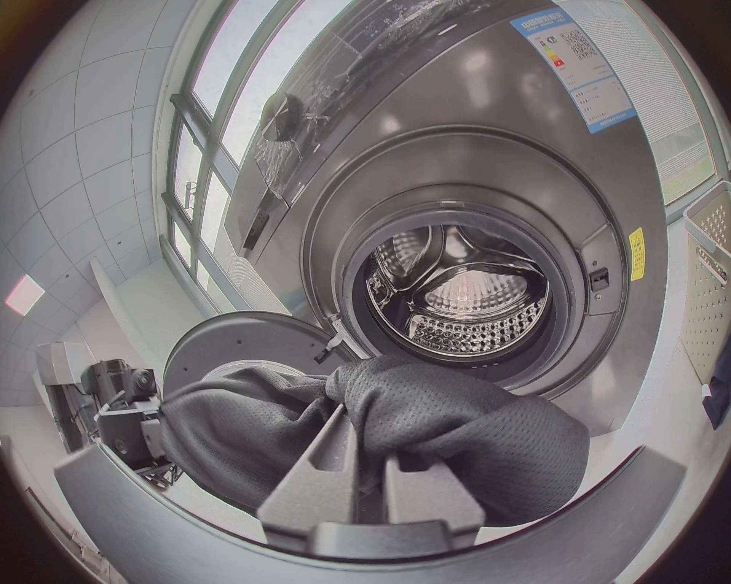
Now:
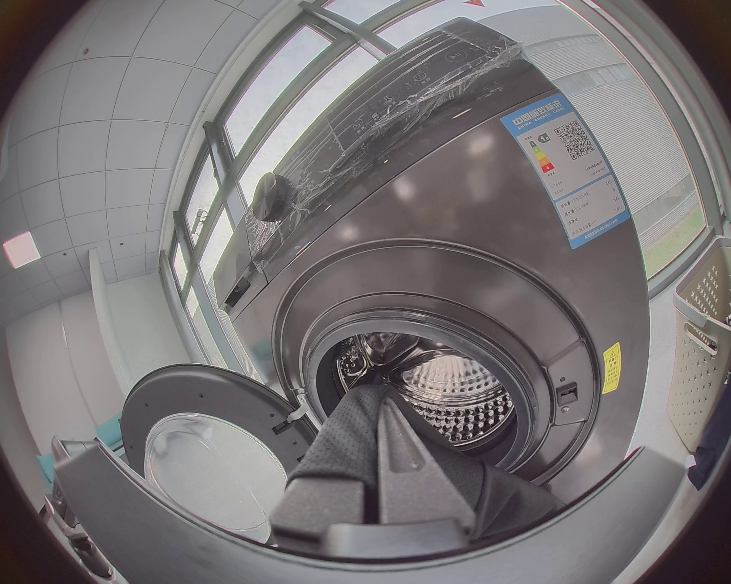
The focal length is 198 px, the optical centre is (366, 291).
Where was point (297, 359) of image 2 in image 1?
[329, 283]
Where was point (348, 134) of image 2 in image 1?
[360, 39]
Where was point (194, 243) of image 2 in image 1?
[190, 217]
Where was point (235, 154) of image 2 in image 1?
[211, 116]
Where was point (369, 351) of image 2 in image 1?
[391, 278]
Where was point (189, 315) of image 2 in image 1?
[203, 289]
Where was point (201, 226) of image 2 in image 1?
[193, 198]
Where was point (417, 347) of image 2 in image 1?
[438, 266]
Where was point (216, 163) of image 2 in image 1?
[193, 130]
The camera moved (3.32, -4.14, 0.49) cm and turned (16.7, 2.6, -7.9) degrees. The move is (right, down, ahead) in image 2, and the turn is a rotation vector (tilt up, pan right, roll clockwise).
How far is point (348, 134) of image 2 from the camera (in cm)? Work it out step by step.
In image 1: (360, 39)
Lens distortion: too large to triangulate
Depth ≈ 14.8 cm
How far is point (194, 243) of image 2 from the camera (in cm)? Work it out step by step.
In image 1: (190, 217)
Lens distortion: too large to triangulate
Depth ≈ 205.1 cm
